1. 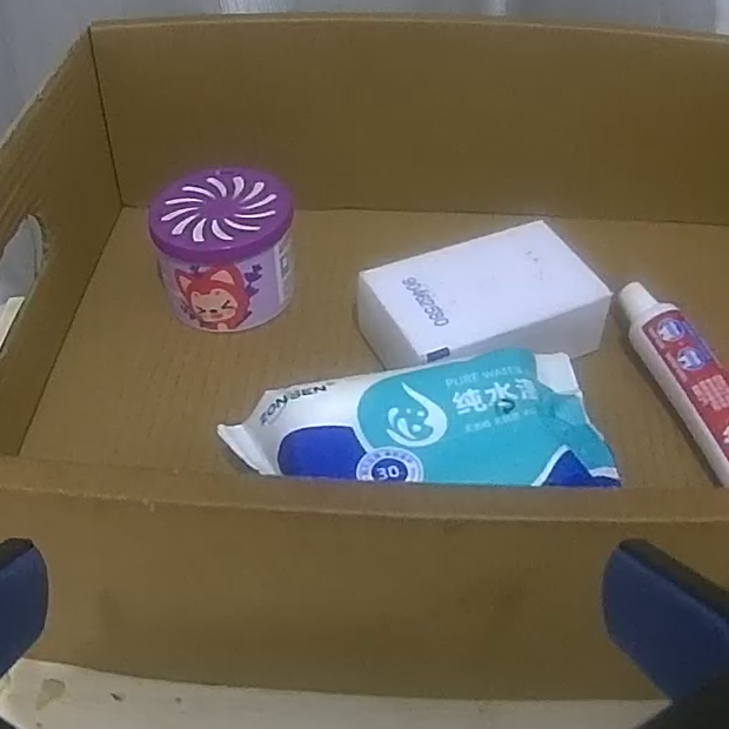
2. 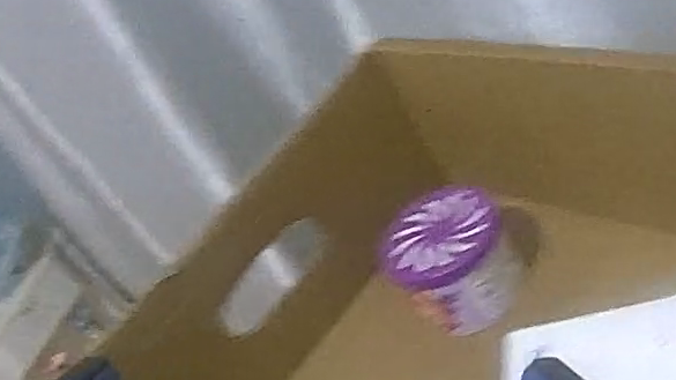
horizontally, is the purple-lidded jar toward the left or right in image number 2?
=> right
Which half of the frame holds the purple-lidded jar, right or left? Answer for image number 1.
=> left
